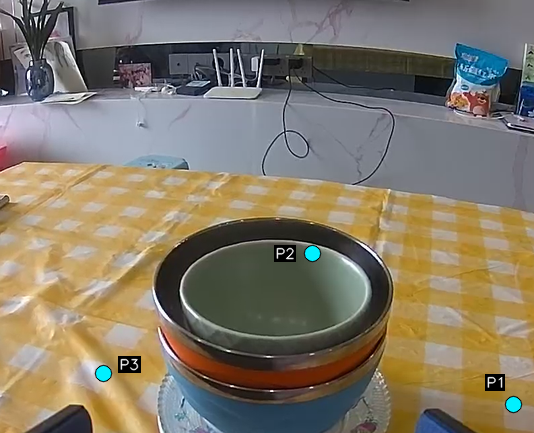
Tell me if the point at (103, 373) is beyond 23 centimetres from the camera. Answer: Yes.
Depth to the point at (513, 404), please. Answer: About 31.5 centimetres.
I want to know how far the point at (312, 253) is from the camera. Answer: About 28.8 centimetres.
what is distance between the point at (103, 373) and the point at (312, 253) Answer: About 18.3 centimetres.
